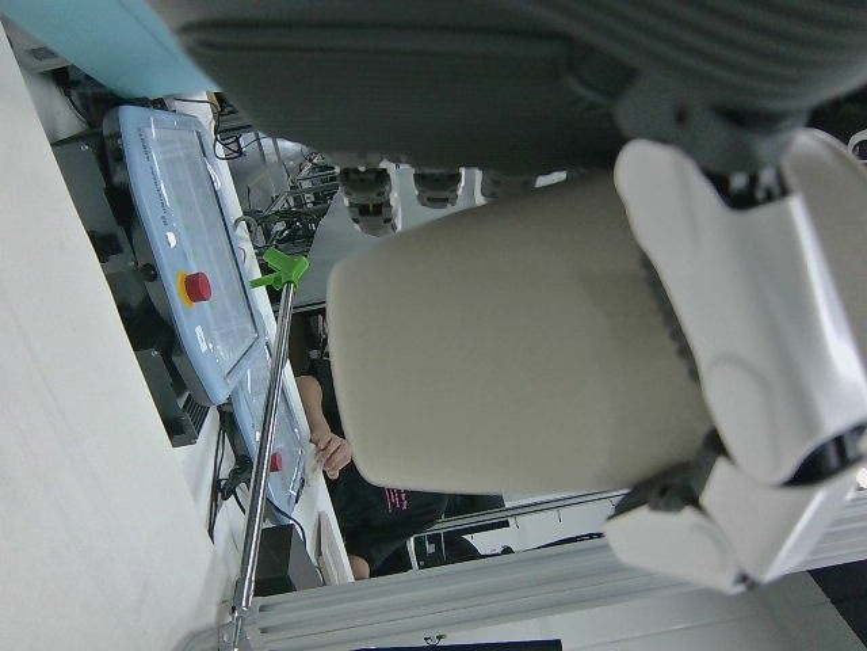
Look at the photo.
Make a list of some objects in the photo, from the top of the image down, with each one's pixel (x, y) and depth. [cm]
1. blue control panel: [199, 285]; 64.7 cm
2. red emergency stop button: [198, 288]; 64.4 cm

